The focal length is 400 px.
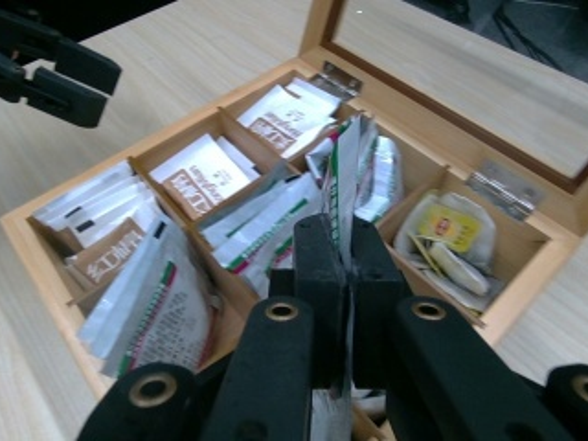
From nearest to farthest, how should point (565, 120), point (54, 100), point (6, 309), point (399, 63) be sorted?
point (54, 100)
point (6, 309)
point (565, 120)
point (399, 63)

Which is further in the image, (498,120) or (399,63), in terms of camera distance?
(399,63)

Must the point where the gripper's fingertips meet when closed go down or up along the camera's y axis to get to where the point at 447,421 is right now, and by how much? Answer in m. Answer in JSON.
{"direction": "down", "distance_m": 0.019}

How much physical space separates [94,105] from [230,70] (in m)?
0.212

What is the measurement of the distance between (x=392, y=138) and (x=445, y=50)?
0.246 m

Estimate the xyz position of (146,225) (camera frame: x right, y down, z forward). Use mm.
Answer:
(-90, 3, 243)

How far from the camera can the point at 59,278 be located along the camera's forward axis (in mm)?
204

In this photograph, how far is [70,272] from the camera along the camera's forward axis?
0.236 m

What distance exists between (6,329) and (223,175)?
0.178 m

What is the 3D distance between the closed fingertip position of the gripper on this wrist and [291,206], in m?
0.105

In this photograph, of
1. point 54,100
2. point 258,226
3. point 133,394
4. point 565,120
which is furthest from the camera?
point 565,120

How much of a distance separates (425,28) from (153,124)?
1.076ft

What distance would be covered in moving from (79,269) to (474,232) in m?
0.234

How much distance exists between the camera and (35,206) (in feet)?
0.757

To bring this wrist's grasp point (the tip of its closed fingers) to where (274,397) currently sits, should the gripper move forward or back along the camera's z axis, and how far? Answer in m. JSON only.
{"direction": "back", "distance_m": 0.062}

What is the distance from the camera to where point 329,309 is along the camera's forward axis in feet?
0.248

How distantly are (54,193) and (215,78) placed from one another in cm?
23.4

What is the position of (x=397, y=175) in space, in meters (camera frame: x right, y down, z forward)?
(0.064, -0.028, 0.247)

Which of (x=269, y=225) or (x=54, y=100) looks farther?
(x=54, y=100)

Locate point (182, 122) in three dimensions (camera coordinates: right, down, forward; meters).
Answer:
(-0.075, -0.066, 0.270)

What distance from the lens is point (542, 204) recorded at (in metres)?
0.219

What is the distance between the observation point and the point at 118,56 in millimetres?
446

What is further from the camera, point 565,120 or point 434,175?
point 565,120

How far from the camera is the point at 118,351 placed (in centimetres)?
17.4

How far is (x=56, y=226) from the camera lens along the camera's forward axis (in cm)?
23.2

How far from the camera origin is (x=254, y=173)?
27.3 cm

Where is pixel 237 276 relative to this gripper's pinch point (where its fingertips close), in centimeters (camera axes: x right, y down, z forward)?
(-3.7, 2.2, 8.8)
